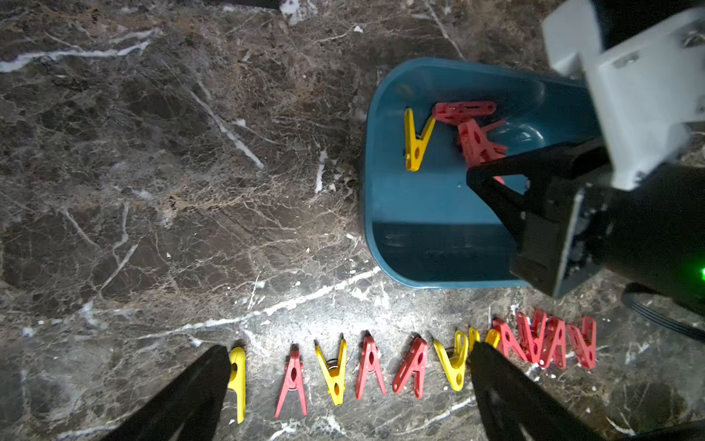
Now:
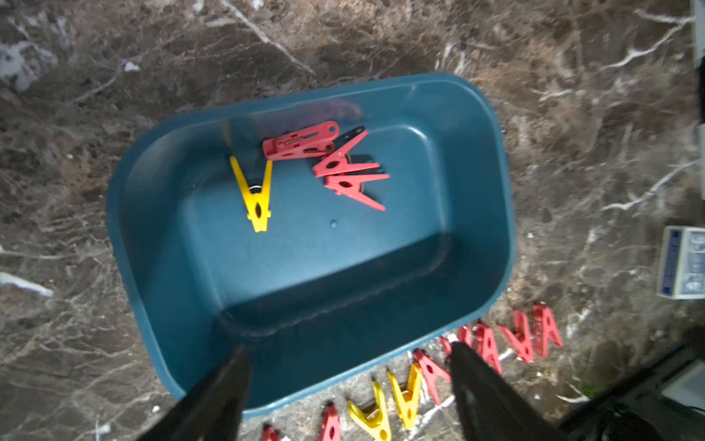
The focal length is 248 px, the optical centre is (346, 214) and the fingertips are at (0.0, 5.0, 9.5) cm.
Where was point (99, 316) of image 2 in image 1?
[285, 195]
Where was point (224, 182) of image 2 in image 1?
[396, 126]
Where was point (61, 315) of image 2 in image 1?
[263, 185]
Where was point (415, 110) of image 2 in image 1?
[543, 113]
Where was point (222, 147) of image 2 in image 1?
[407, 99]
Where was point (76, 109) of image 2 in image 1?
[318, 46]
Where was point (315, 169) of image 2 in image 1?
[462, 137]
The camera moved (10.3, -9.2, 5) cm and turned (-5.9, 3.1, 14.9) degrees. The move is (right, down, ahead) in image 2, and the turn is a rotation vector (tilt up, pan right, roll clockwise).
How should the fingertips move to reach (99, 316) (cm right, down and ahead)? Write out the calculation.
Same point in image 1: (285, 195)
Lens distortion: small
With the camera's turn undone = (285, 195) rotated by (5.9, -3.1, -14.9) degrees = (264, 187)
Shift in x = 264 - 99 = 165 px
Pixels from centre = 264 - 346 = -82 px
Depth = (focal length * move right - pixels from centre * move ahead) / shift = (248 * 10.3 - (-82) * 5) / 165 = (2554.4 - (-410)) / 165 = 2964.4 / 165 = 18.0 cm
Right of the camera ~ -18.0 cm
Down from the camera ~ 7.0 cm
Offset = (right, down, depth) - fingertips = (-18.0, 7.0, 18.0) - (0.0, 5.0, 9.5) = (-18.0, 2.0, 8.5) cm
Is that point where the fingertips would close? no
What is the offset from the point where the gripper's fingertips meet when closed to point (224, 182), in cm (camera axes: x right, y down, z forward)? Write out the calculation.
Same point in image 1: (396, 126)
Lens distortion: small
With the camera's turn undone = (396, 126) rotated by (5.9, -3.1, -14.9) degrees = (356, 88)
Shift in x = 356 - 224 = 132 px
Pixels from centre = 356 - 346 = 10 px
Depth = (focal length * move right - pixels from centre * move ahead) / shift = (248 * 10.3 - 10 * 5) / 132 = (2554.4 - 50) / 132 = 2504.4 / 132 = 19.0 cm
Right of the camera ~ -9.3 cm
Down from the camera ~ -2.2 cm
Offset = (right, down, depth) - fingertips = (-9.3, -2.2, 19.0) - (0.0, 5.0, 9.5) = (-9.3, -7.2, 9.5) cm
Is that point where the fingertips would close? no
